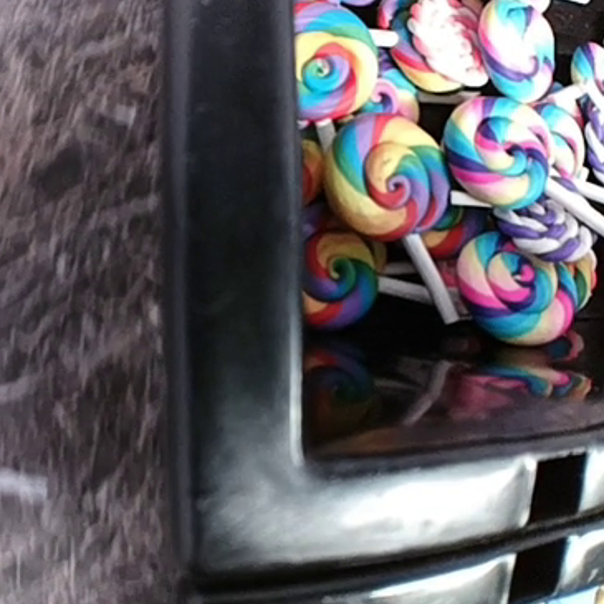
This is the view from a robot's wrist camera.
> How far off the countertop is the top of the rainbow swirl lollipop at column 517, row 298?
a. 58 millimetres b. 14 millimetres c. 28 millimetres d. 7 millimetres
c
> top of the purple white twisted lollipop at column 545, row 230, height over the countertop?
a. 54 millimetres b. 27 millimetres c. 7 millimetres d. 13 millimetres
b
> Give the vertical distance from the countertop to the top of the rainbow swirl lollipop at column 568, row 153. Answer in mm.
25 millimetres
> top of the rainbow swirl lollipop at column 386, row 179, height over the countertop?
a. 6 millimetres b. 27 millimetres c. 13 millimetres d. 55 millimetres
b
